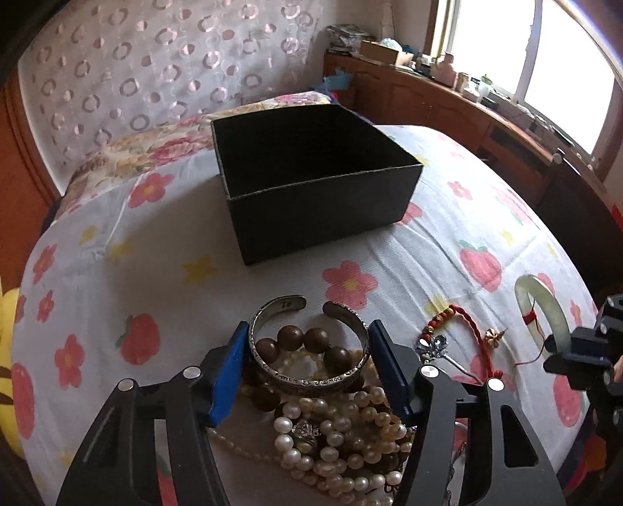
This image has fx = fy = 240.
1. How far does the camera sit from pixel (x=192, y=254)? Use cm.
15.8 centimeters.
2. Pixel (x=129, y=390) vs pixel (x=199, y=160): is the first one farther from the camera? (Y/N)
N.
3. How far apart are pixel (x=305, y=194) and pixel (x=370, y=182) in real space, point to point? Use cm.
4.0 centimeters.
